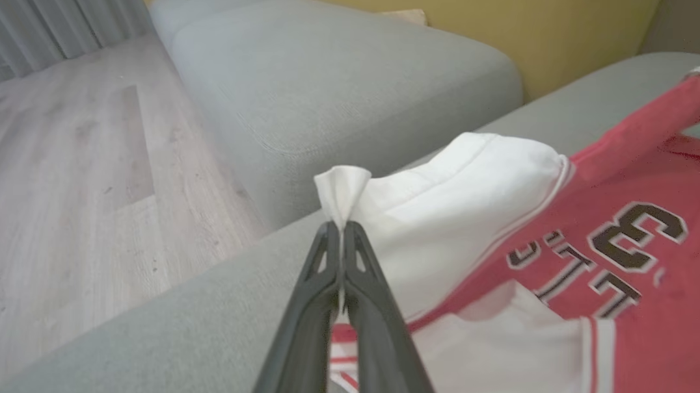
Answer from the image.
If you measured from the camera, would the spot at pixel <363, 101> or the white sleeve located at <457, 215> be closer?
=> The white sleeve located at <457, 215> is closer.
